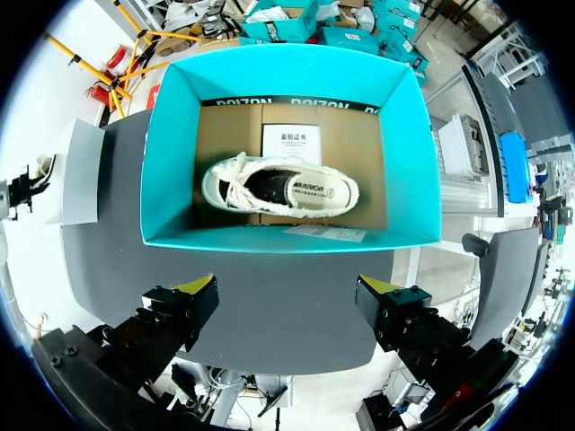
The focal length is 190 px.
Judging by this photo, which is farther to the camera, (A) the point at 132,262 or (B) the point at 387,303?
(A) the point at 132,262

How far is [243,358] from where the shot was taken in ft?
1.151

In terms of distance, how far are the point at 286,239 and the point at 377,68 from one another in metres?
0.309

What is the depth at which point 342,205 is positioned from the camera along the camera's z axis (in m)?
0.300

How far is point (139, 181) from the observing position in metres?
0.345

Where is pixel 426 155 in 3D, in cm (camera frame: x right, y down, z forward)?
(20.4, -8.6, 21.7)

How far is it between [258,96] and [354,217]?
0.985 feet

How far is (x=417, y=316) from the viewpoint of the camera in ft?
0.197

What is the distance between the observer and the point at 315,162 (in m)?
0.348

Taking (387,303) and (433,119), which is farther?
(433,119)

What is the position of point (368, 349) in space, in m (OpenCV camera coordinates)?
(0.202, 0.343, 0.354)

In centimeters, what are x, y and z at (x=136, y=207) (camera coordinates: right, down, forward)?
(-36.4, -1.4, 34.5)

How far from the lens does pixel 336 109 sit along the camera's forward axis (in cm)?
34.3

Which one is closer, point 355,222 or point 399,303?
point 399,303

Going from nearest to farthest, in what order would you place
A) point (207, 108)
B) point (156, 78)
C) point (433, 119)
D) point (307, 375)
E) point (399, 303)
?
point (399, 303) < point (207, 108) < point (307, 375) < point (433, 119) < point (156, 78)

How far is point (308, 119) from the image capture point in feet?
1.130

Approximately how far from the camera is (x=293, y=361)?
352 millimetres

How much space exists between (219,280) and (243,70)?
39.2cm

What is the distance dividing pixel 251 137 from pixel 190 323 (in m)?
0.341

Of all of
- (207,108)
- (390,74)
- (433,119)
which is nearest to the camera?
(390,74)

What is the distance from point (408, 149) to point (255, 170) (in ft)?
0.831

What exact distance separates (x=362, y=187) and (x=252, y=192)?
210mm

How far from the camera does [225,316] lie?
0.349 metres
